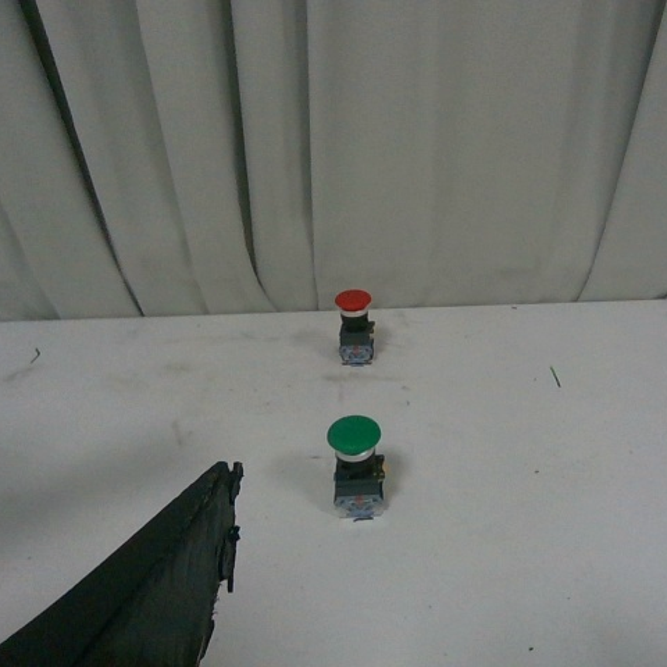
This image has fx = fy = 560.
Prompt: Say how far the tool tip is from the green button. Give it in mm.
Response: My estimate: 298 mm.

